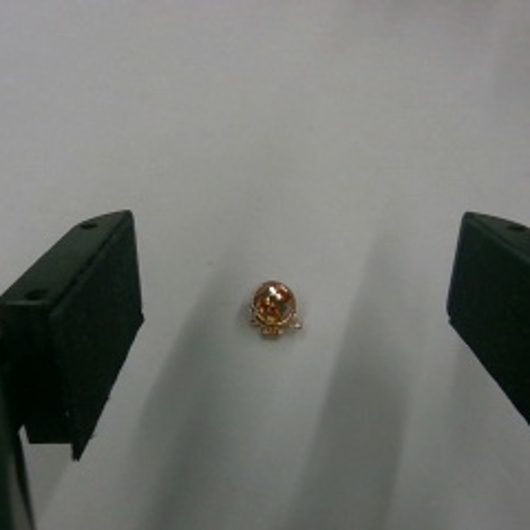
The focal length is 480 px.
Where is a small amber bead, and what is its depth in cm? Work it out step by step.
Position in the image: (274, 305)
Edges: (267, 281), (279, 337)
Span in the image = √((279 - 267)² + (337 - 281)²) = 57 px
Real span ≈ 1.5 cm
Depth = focal length · real span / span in the image = 480 · 1.5 / 57 = 12.6 cm
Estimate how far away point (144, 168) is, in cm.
14.6
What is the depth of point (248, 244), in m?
0.136
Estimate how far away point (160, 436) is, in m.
0.112
